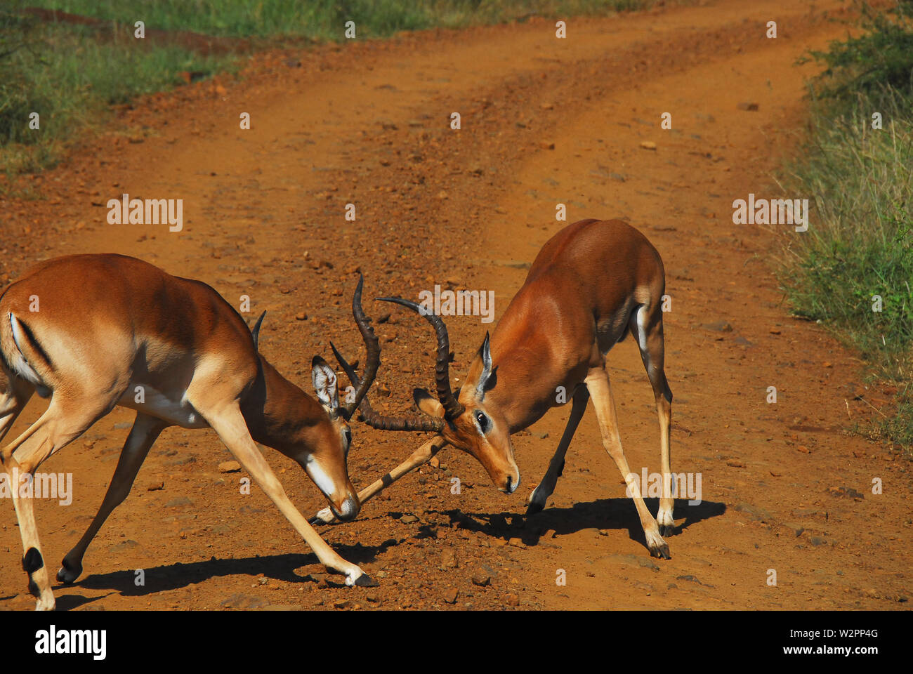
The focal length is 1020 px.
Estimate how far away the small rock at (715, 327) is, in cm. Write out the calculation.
Endpoints: (701, 325), (732, 327)
True span ≈ 30.9 cm
Span in pixels = √((732 − 701)² + (327 − 325)²) = 31 px
Depth = focal length × true span / span in pixels = 1020 × 30.9 / 31 = 1016.7 cm
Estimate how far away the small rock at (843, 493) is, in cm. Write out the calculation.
Endpoints: (827, 489), (863, 495)
True span ≈ 26.6 cm
Span in pixels = √((863 − 827)² + (495 − 489)²) = 36 px
Depth = focal length × true span / span in pixels = 1020 × 26.6 / 36 = 753.7 cm
